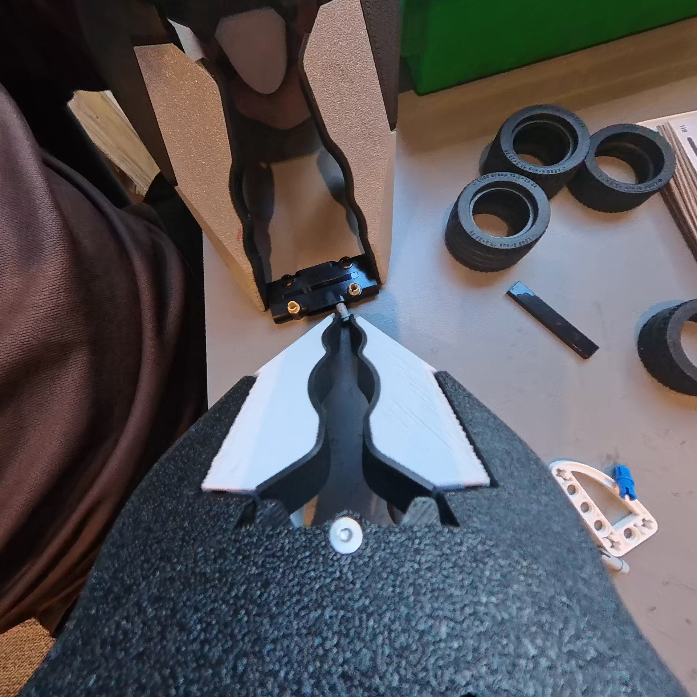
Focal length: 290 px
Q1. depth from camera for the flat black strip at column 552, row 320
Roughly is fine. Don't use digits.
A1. one hundred forty-three millimetres

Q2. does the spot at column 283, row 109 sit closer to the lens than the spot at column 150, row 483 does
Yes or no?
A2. no

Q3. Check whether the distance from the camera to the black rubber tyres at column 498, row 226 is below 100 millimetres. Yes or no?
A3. no

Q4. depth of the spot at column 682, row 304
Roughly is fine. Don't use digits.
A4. one hundred twenty-nine millimetres

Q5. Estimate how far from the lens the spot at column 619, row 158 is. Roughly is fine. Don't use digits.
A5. one hundred sixty-one millimetres

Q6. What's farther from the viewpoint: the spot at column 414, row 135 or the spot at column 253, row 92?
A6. the spot at column 414, row 135

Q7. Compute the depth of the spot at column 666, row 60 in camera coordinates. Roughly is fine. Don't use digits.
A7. one hundred seventy-two millimetres

